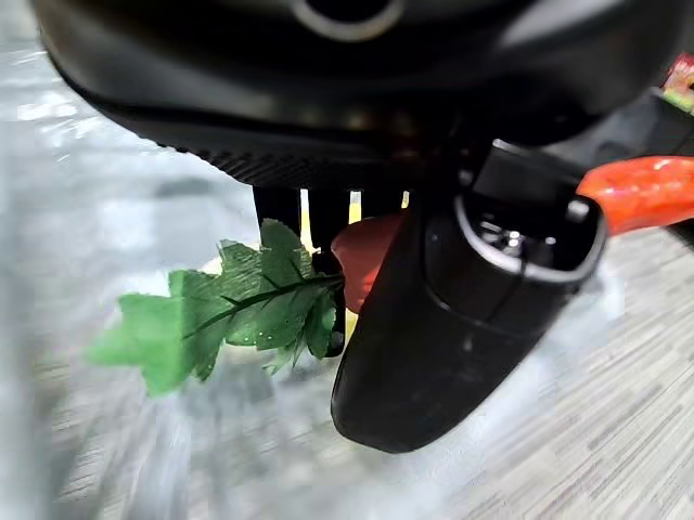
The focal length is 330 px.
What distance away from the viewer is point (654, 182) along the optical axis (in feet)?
0.302

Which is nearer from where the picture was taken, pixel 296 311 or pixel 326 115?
pixel 326 115

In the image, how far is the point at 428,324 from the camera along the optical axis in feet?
0.200

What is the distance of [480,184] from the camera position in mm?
57

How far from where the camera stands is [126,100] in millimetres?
52

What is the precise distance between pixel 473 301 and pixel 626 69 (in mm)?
57

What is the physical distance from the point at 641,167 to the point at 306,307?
4.40 inches

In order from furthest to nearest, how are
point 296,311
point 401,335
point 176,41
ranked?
point 296,311 > point 401,335 > point 176,41

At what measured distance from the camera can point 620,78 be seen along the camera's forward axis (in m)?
0.066

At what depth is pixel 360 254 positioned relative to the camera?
4.05 inches

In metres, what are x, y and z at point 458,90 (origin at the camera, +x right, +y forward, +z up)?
(0.018, 0.061, 0.034)

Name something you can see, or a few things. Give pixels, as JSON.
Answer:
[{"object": "carrot", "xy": [639, 189]}]

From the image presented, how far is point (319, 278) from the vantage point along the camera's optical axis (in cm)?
11.8

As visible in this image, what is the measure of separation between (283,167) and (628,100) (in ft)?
0.258

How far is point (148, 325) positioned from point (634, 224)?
0.492ft

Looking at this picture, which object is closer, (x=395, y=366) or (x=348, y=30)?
(x=348, y=30)

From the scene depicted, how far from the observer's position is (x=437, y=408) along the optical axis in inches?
2.80

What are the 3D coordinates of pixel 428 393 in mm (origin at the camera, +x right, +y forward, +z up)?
(14, 69, -25)
